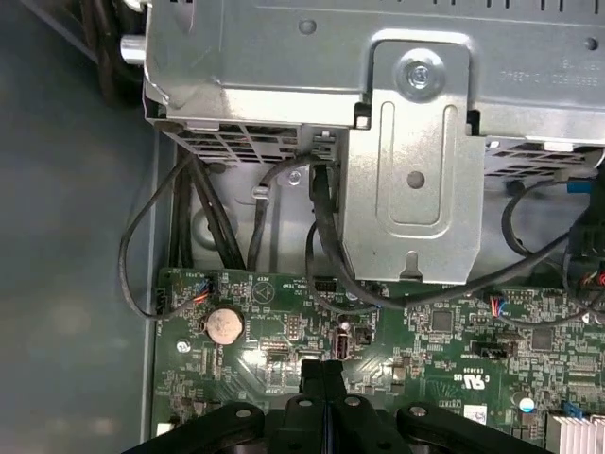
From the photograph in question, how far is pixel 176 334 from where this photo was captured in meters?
0.212

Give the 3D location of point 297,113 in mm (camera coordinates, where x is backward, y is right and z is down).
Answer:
(-133, -1, -42)

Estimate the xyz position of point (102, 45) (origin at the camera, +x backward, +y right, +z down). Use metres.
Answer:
(-0.124, -0.066, -0.062)

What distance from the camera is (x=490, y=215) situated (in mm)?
226

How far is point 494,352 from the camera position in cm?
21.0

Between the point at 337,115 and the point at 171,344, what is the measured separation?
0.158 m

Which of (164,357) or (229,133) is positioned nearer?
(229,133)

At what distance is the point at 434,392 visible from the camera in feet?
0.696

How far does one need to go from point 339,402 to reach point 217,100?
0.108 m

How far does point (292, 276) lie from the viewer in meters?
0.212

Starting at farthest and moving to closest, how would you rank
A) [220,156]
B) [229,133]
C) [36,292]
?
[220,156] → [229,133] → [36,292]

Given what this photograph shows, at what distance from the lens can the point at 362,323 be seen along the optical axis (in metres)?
0.212

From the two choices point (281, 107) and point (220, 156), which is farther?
point (220, 156)

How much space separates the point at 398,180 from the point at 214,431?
9.6cm

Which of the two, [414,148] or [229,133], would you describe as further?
[229,133]

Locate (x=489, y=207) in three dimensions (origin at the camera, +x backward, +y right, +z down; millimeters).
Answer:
(-226, 115, -14)

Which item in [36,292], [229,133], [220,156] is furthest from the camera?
[220,156]

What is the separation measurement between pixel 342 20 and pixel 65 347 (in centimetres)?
15.2

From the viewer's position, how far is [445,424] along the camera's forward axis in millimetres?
101

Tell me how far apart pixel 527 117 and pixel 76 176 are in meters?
0.163

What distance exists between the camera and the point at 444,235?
0.427 ft

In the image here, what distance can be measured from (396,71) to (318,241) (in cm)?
11.7

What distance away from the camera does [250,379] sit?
0.212m
